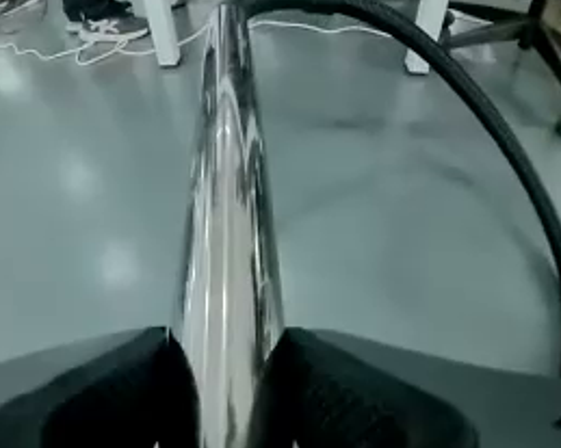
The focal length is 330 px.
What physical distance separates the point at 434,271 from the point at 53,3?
2.18m

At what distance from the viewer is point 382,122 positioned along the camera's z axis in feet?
2.40

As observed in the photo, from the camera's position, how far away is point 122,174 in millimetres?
622

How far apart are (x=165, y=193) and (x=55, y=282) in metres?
0.26

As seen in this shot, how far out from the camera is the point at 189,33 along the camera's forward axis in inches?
38.68

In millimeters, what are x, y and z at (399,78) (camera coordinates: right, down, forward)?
(337, -384, 833)

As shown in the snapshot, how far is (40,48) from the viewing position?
97.6 centimetres

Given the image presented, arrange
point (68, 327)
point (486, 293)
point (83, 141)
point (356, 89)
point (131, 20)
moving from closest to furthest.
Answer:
1. point (68, 327)
2. point (486, 293)
3. point (83, 141)
4. point (356, 89)
5. point (131, 20)

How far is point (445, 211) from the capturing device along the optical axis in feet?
1.99

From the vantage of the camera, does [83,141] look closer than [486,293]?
No

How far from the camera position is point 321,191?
615 mm

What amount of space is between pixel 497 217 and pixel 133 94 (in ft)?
2.97

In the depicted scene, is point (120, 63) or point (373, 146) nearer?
point (373, 146)

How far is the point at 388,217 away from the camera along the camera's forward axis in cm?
59.3

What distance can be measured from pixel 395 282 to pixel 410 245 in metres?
0.08

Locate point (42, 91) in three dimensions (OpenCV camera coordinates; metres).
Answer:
(-0.741, -0.401, 0.800)

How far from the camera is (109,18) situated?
2.976ft

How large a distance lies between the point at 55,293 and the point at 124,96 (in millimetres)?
558

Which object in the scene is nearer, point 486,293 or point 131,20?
point 486,293

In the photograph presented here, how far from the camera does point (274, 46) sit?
91.6cm

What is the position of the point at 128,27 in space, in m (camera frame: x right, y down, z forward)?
(-0.526, -0.698, 0.945)

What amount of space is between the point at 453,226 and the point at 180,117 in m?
0.62

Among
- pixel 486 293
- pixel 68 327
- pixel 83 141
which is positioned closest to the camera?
pixel 68 327
